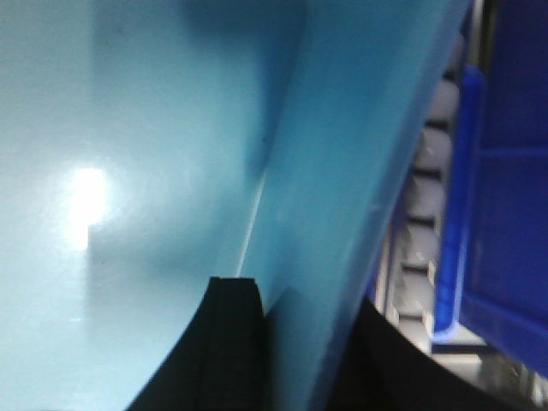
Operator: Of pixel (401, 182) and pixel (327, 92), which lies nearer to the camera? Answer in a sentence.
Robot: In this photo, of pixel (401, 182) and pixel (327, 92), the one closer to the camera is pixel (401, 182).
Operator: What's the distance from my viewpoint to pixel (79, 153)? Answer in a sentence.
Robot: The camera sees pixel (79, 153) at a depth of 6.4 in.
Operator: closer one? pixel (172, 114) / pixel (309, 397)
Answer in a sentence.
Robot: Of pixel (172, 114) and pixel (309, 397), the camera is closer to pixel (309, 397).
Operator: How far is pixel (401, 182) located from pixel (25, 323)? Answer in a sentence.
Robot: The distance of pixel (401, 182) from pixel (25, 323) is about 6.4 in.
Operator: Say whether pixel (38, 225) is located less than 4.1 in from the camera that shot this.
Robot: no
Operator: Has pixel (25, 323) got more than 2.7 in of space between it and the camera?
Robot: yes
